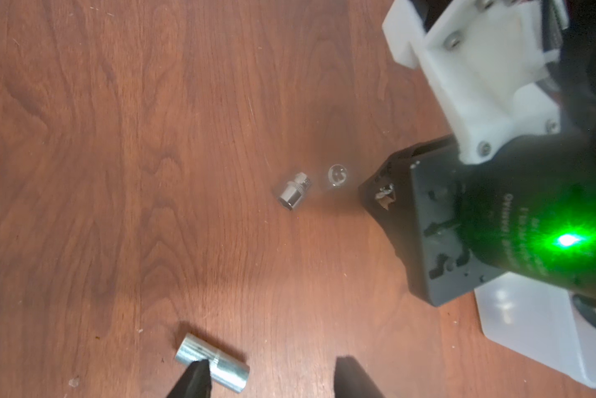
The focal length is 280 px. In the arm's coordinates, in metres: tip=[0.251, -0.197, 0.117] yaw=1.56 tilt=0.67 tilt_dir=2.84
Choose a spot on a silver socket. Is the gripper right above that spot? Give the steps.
Silver socket: pixel (229, 372)
Where the gripper would land: (243, 310)
Gap right in the picture: about -0.010 m
Gap up in the picture: about -0.033 m
Picture right, in the arm's axes = (cos(yaw), sin(yaw)) = (cos(1.56), sin(1.56)) = (0.011, 1.000)
Picture up, in the arm's axes = (-sin(yaw), cos(yaw)) = (-1.000, 0.011)
Move = gap right * picture right + gap up * picture up = -0.010 * (0.011, 1.000) + (-0.033) * (-1.000, 0.011) = (0.033, -0.010) m
Target = tip + move = (0.251, -0.197) + (0.033, -0.010) = (0.284, -0.207) m
Length of the move = sqrt(0.033^2 + (-0.010)^2) = 0.034 m
Lined up (within 0.02 m)? 0.034 >= 0.02, so no
